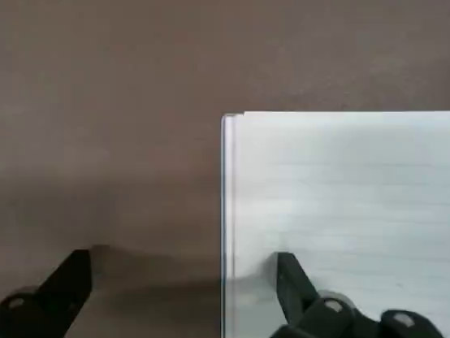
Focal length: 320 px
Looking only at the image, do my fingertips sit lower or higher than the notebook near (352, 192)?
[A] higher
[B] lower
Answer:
[B]
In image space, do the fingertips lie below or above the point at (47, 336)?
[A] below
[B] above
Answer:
[B]
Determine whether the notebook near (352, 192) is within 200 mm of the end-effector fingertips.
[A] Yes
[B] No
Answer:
[A]
